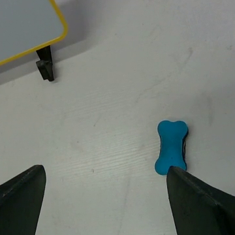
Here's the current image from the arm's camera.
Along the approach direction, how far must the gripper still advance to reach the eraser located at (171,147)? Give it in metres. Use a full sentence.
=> For the fingertips to be even with the eraser located at (171,147), the arm must advance 0.116 metres.
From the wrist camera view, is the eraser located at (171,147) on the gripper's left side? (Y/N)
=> N
